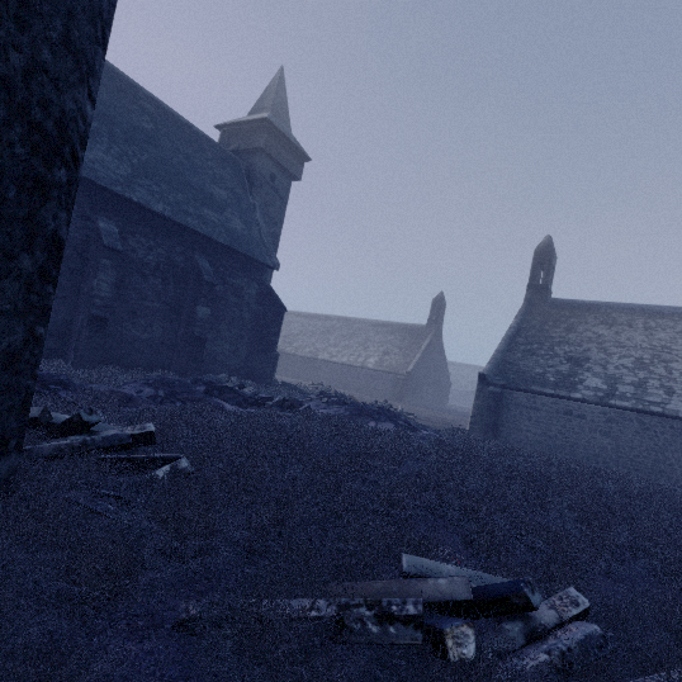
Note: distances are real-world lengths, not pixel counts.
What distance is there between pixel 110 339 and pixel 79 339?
1592mm

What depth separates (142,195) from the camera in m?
17.1

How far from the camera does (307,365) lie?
47.3 m

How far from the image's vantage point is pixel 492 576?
350 centimetres

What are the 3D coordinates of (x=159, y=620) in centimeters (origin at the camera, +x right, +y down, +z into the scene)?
(-128, 198, 281)

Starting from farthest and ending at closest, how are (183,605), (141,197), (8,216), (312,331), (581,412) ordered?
(312,331) → (581,412) → (141,197) → (8,216) → (183,605)

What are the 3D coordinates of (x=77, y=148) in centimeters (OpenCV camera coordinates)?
(-242, -175, 398)

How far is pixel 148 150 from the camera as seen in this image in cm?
1900

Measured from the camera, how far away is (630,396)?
688 inches

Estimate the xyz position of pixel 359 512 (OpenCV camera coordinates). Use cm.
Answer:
(25, 230, 525)

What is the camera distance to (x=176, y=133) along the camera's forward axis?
21.3 m

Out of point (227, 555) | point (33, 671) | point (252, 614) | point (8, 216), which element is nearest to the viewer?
point (33, 671)

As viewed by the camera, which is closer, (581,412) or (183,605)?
(183,605)

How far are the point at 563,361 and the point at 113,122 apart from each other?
23307 millimetres

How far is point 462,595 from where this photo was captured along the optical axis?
9.06 feet

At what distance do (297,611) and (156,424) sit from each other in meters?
5.70

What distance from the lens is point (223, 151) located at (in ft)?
80.0

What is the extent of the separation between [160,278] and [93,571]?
1717 cm

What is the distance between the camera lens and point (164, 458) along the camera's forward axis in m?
5.14

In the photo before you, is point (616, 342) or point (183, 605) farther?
point (616, 342)

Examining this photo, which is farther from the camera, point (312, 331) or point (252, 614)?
point (312, 331)

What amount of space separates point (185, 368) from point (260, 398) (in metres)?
4.99

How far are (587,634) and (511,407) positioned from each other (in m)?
18.5
